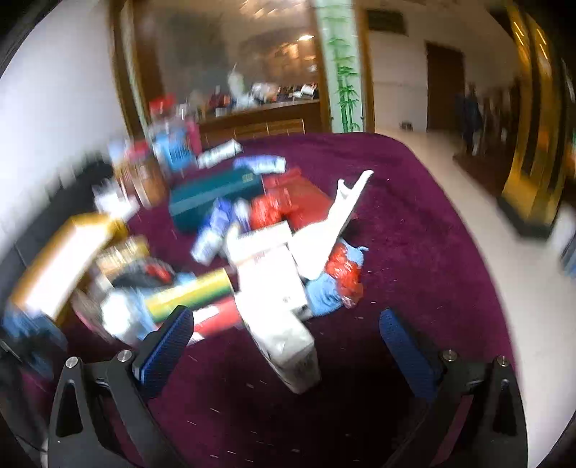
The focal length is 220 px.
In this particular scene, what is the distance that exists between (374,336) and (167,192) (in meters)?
0.499

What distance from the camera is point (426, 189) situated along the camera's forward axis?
32.4 cm

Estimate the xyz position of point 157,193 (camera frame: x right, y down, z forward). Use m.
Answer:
(-0.294, -0.110, 0.431)

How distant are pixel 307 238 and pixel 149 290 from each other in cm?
16.7

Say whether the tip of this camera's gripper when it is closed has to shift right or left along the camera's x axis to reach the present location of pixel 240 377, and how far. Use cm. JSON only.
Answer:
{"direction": "left", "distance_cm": 3.9}

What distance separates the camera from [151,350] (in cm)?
6.8

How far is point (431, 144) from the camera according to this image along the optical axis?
271.1 cm

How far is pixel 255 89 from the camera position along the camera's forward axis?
3.428 feet

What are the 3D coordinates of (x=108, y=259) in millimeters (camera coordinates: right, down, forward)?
(-236, 22, 222)

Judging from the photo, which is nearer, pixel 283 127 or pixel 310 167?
pixel 310 167

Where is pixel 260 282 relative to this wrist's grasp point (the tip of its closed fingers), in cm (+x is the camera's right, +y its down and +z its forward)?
(-2.5, -0.1, 6.6)

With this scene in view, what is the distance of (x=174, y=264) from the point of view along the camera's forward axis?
0.881 ft

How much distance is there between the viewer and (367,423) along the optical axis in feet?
0.353

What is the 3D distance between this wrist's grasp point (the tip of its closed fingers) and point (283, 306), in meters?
0.040

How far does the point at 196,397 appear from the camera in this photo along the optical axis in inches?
5.36

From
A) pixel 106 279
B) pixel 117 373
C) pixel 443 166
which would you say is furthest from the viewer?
pixel 443 166

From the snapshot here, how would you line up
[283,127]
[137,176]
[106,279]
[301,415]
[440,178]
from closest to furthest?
[301,415] → [106,279] → [137,176] → [283,127] → [440,178]

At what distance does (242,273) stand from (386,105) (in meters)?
4.475

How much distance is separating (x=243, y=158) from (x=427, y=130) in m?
4.566

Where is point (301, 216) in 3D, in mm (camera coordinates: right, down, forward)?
(19, -33, 279)

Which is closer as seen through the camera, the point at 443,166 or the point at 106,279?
the point at 106,279

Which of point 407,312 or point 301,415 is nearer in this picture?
point 301,415

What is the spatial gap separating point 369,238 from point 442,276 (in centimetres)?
10.1

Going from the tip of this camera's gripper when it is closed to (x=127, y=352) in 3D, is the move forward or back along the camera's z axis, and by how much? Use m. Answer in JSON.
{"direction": "back", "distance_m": 0.067}

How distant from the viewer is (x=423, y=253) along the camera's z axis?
22.1cm

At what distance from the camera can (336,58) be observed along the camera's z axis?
91.8 centimetres

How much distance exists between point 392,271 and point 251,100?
4.021 feet
